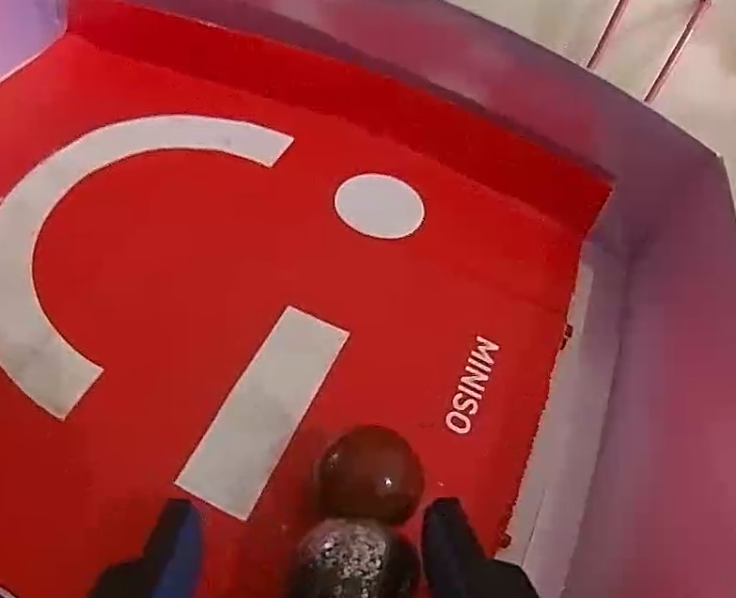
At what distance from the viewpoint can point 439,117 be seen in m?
0.215

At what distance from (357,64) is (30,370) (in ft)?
0.538

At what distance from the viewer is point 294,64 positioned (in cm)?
21.9

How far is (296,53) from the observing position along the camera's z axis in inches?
8.49

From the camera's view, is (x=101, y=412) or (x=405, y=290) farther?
(x=405, y=290)

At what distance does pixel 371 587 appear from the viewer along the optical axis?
0.107 m

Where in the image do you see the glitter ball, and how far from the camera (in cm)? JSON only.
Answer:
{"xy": [352, 585], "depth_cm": 10.6}

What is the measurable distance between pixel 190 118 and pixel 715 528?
222mm

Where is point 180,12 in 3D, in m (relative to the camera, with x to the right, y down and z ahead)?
(-0.079, -0.130, 0.225)

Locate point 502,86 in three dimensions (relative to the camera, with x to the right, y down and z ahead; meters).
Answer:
(0.051, -0.081, 0.204)

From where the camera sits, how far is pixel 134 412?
14.3cm

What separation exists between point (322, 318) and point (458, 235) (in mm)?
64

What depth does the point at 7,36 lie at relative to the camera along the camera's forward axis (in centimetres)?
22.4

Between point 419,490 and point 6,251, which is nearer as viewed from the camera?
point 419,490

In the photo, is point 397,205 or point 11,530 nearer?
point 11,530

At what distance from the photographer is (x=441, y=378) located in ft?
0.564

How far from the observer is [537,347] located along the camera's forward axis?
0.612 feet

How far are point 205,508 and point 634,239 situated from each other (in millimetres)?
189
